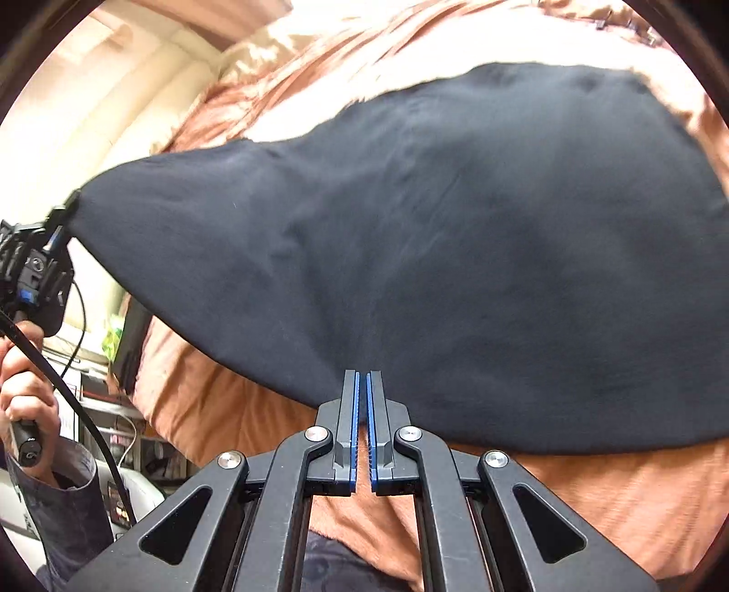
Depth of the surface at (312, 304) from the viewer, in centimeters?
16.6 centimeters
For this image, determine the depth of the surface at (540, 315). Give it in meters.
0.126 meters
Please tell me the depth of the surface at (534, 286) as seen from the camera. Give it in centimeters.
13.1 centimeters
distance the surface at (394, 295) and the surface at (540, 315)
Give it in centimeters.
8.1 centimeters
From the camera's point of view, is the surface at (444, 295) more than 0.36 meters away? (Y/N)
N
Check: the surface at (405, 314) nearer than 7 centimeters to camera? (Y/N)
N
